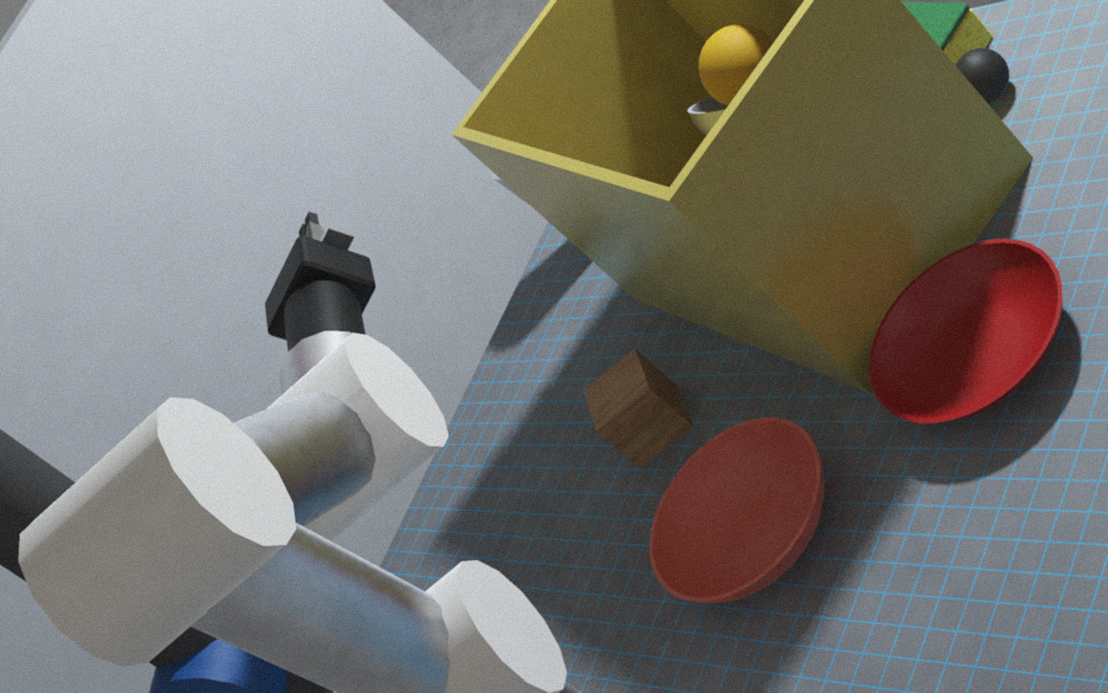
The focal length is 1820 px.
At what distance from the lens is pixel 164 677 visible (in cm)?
125.5

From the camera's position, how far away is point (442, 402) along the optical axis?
1795 millimetres

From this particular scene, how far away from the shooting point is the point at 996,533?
3.550ft

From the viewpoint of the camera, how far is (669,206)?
1121 mm

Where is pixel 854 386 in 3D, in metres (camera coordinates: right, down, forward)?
(0.205, 0.027, 1.239)

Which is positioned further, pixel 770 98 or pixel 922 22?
pixel 922 22

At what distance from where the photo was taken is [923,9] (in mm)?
1366

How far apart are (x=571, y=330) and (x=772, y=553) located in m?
0.375

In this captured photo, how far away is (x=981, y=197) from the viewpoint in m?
1.234

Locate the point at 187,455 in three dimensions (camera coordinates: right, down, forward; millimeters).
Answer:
(-175, 52, 868)

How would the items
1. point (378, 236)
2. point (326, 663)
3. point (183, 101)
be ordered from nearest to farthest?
1. point (326, 663)
2. point (183, 101)
3. point (378, 236)

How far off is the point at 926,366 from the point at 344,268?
406mm

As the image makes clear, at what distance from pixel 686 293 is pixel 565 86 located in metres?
0.195

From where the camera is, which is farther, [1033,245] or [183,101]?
[183,101]

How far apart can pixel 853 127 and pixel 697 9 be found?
26.5cm

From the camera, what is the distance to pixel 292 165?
169.1cm

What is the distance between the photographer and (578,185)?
123.5 cm

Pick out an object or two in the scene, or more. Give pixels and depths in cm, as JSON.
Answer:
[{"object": "block", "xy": [637, 408], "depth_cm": 131.4}, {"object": "ball", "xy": [731, 60], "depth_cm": 124.0}]
